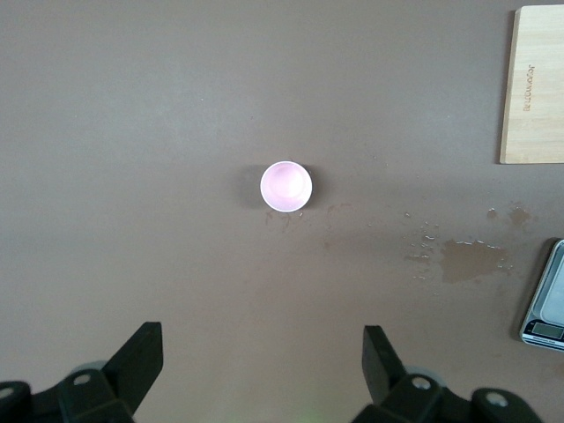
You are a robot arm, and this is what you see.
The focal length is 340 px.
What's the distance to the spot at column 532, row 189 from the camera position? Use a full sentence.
The range from the camera to the spot at column 532, row 189 is 587 millimetres.
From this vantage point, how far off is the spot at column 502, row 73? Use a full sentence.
Measured from the camera, the spot at column 502, row 73 is 555 millimetres away.
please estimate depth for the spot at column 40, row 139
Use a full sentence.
From the lens, the spot at column 40, row 139 is about 591 millimetres away.
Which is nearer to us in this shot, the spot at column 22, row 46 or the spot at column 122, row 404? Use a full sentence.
Comparing how far the spot at column 22, row 46 and the spot at column 122, row 404 are from the camera, the nearer is the spot at column 122, row 404.
